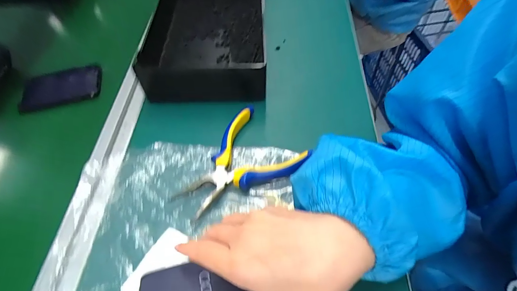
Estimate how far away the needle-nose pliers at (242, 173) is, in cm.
31.4
